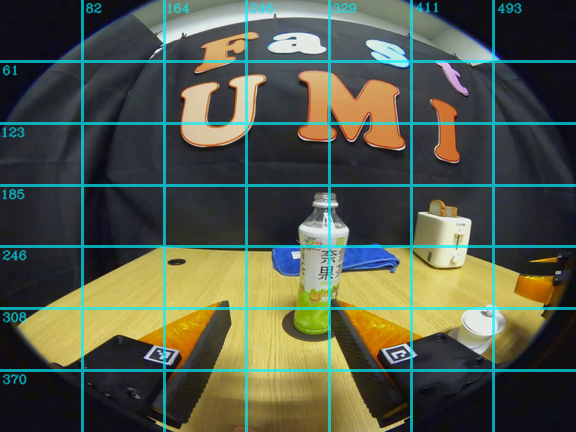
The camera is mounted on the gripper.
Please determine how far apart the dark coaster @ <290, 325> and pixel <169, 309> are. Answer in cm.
21.9
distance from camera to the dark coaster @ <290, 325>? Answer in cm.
26.8
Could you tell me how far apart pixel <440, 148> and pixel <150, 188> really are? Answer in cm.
109.5
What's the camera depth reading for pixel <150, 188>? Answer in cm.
57.7
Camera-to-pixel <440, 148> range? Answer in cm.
56.0
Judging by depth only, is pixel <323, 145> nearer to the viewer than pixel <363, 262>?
No.
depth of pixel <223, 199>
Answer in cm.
61.3
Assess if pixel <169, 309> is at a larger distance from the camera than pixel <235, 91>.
No.
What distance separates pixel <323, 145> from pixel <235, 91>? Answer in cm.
36.7
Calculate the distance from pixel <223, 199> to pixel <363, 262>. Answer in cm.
46.9
